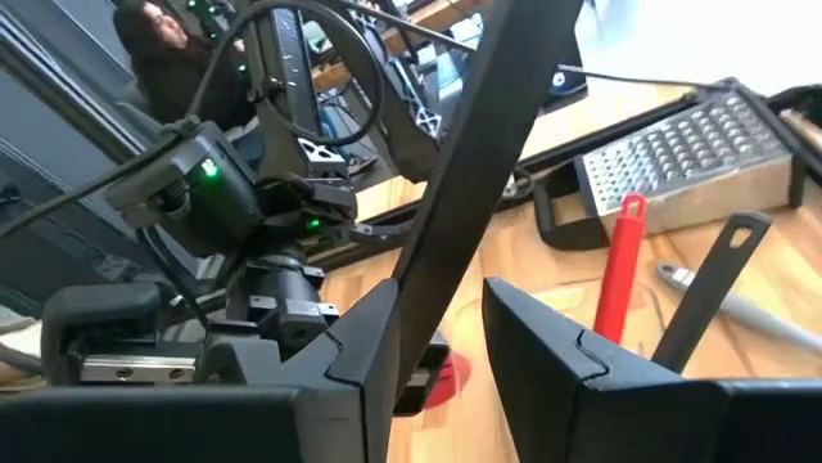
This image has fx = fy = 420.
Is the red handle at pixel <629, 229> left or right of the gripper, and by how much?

It's 15.5 centimetres to the right.

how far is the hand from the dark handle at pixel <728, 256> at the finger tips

Roughly 27.5 centimetres.

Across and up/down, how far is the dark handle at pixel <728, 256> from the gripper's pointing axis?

Shift 21.0 centimetres to the right and 6.3 centimetres down.

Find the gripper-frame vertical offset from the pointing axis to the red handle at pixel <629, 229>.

The TCP, moving up or down in the gripper's frame to center on the red handle at pixel <629, 229>, needs to go 5.5 centimetres down.

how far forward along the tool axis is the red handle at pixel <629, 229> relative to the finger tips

Roughly 19.8 centimetres ahead of the tips.

